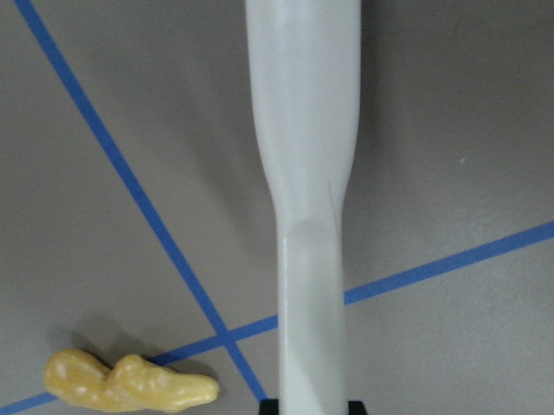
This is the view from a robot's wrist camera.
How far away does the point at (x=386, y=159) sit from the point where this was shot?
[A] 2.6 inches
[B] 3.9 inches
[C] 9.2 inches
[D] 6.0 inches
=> [C] 9.2 inches
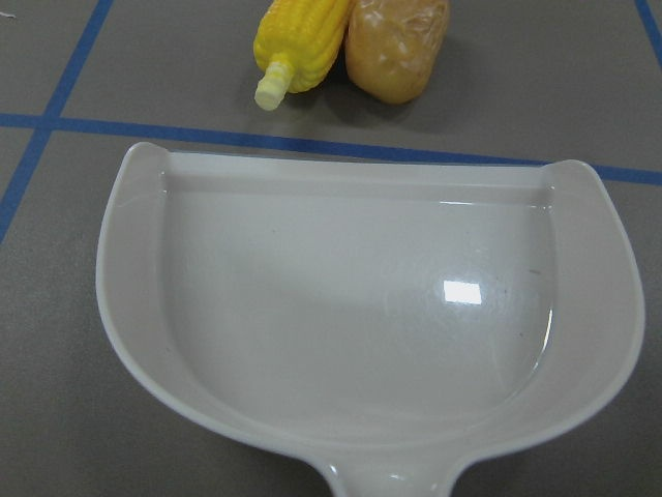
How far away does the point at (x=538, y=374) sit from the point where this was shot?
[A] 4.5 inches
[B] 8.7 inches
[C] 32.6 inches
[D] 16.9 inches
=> [B] 8.7 inches
